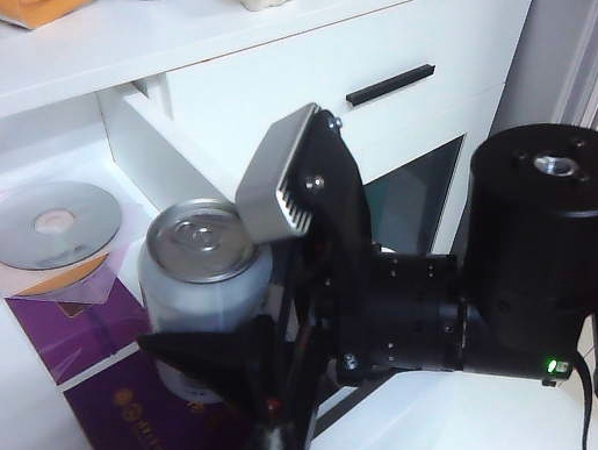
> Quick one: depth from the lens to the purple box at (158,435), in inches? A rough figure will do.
15
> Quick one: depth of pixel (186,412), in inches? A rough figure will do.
15
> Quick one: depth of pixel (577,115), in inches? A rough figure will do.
33
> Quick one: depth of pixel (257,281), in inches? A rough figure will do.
10
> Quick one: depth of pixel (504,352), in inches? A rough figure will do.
9
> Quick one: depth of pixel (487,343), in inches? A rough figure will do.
9
